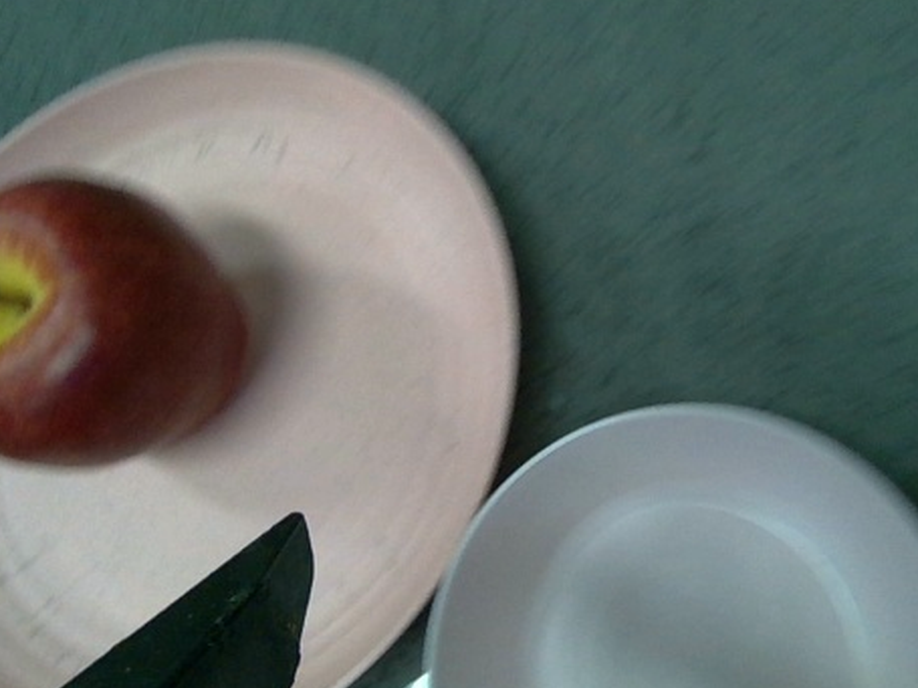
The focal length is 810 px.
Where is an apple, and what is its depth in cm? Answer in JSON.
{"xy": [69, 321], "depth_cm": 19.5}
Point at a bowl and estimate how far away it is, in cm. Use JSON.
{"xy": [705, 636], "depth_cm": 22.0}
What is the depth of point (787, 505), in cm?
20.4
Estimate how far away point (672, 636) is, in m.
0.22
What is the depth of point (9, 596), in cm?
24.7
